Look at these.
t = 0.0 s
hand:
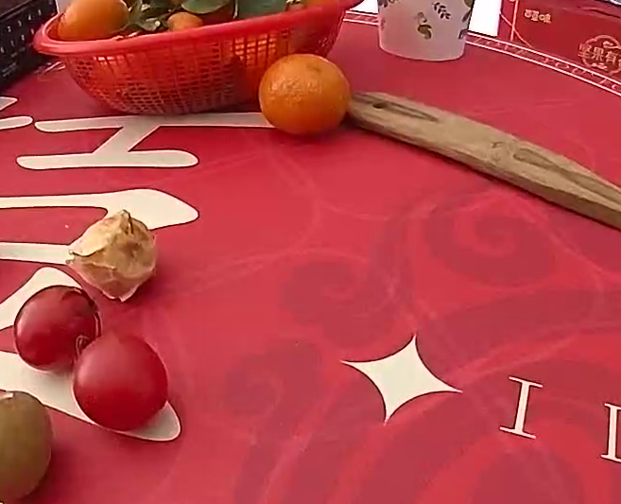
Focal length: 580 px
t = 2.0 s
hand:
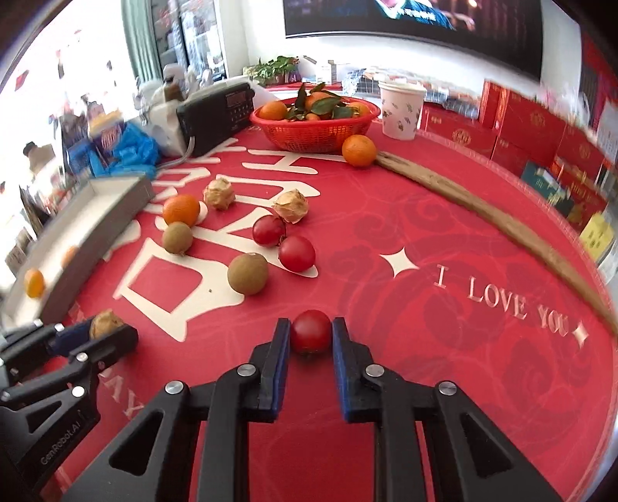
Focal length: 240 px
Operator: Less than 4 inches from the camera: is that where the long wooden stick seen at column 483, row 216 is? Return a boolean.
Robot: false
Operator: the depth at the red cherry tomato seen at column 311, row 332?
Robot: 4.5 inches
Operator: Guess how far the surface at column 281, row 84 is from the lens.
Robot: 58.0 inches
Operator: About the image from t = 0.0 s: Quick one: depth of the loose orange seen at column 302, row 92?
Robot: 9.2 inches
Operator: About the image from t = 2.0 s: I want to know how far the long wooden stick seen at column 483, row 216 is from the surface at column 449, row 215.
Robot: 1.6 inches
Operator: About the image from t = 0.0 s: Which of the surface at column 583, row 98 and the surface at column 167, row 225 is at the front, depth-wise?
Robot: the surface at column 167, row 225
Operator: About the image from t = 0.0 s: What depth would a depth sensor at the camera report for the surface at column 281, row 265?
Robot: 7.2 inches
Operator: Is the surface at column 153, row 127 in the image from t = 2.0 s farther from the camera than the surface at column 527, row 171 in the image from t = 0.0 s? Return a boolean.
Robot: true
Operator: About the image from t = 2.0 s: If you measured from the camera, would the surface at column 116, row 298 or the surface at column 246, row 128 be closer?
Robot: the surface at column 116, row 298
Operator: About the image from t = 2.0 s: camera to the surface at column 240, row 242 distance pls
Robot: 7.1 inches
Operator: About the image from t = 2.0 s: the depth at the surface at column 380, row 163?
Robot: 9.4 inches
